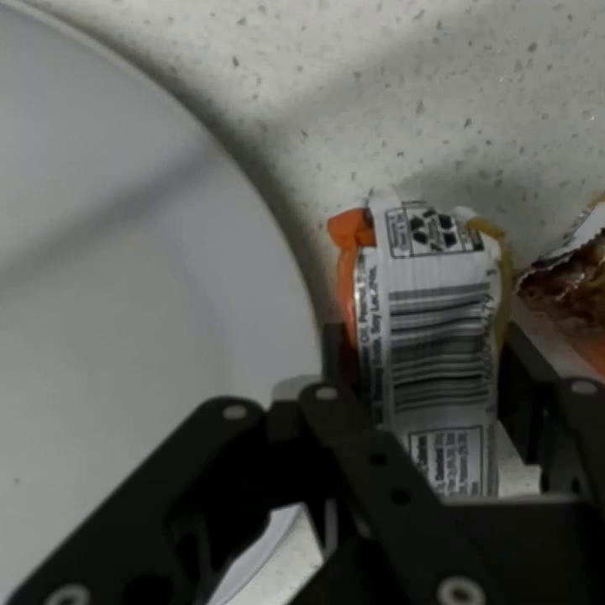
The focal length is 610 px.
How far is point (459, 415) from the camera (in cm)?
15.3
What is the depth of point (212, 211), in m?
0.190
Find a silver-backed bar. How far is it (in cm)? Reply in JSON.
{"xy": [437, 319], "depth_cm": 14.7}
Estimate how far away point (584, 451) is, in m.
0.097
